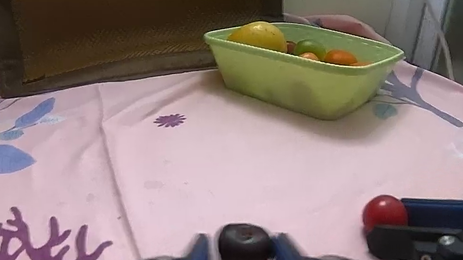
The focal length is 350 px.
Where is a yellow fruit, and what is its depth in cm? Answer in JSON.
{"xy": [265, 36], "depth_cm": 32.7}
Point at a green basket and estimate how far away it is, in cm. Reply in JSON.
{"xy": [323, 91], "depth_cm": 28.1}
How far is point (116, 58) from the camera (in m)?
0.382
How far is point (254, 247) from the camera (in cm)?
14.5
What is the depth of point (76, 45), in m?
0.374
